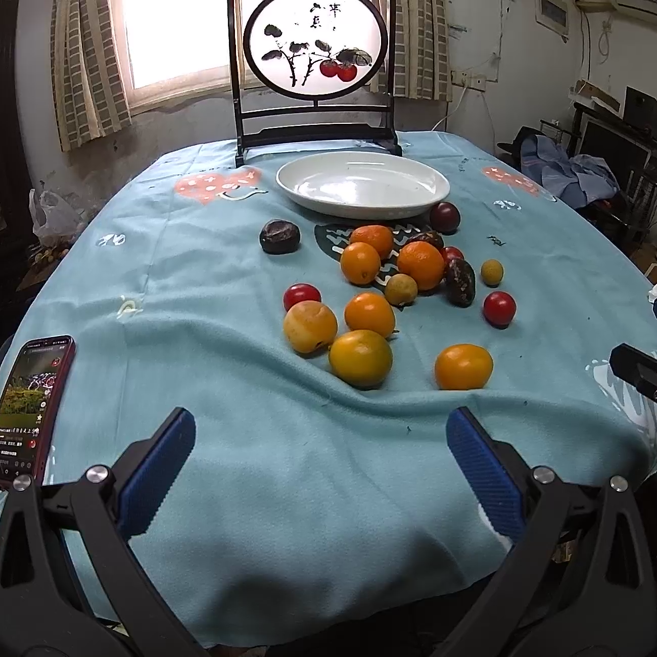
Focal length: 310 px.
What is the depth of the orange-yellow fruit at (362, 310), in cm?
23.6
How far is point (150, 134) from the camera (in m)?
1.005
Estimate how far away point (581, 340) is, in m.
0.222
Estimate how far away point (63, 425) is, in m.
0.175
